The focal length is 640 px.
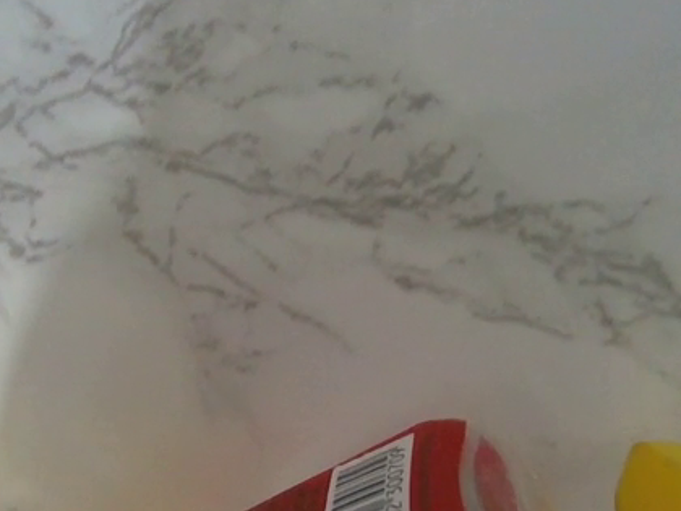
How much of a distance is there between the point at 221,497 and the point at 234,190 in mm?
52

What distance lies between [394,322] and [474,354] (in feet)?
0.044

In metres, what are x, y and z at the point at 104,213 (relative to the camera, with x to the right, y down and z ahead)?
(-0.039, -0.007, 0.102)

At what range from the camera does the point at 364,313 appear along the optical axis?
101mm

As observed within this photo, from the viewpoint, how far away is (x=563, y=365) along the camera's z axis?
0.100 m

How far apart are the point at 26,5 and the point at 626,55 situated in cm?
9.1

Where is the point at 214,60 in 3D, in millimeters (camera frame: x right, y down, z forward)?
(-19, -30, 97)

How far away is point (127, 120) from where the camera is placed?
0.100m

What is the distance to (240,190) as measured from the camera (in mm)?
100

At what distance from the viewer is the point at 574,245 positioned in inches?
3.83

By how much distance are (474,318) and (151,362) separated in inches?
2.10

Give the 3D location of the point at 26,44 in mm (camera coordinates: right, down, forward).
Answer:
(-50, -34, 99)

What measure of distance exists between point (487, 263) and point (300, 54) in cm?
4.2

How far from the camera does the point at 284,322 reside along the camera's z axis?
0.335 ft

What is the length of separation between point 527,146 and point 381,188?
0.073 ft

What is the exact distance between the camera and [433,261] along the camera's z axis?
3.90 inches

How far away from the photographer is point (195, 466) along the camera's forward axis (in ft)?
0.350

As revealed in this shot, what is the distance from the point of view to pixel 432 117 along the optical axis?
0.096 metres
